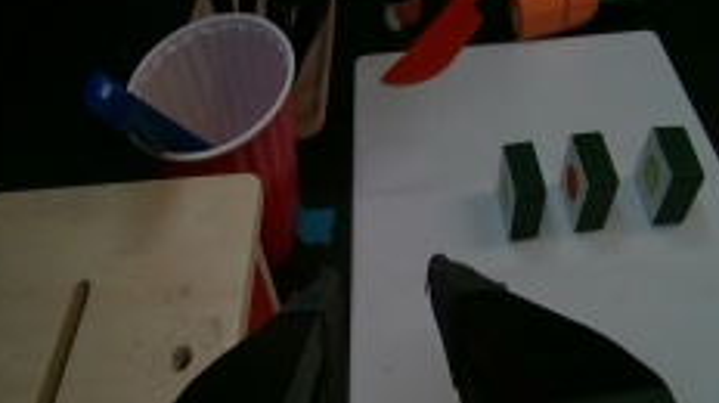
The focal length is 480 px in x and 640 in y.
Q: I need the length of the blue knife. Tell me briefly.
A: 6.0 cm.
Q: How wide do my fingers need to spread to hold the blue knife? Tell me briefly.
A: Just about 1.7 cm.
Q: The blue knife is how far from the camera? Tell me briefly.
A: Around 19.6 cm.
